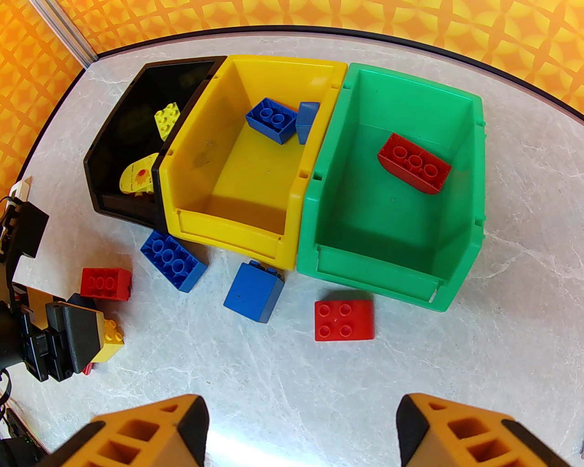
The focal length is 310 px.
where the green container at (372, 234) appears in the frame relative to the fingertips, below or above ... above
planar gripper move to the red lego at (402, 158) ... right by 0.093 m; up by 0.042 m
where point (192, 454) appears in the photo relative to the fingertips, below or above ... below
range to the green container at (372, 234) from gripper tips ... 0.192 m
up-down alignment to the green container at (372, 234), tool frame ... down by 0.022 m
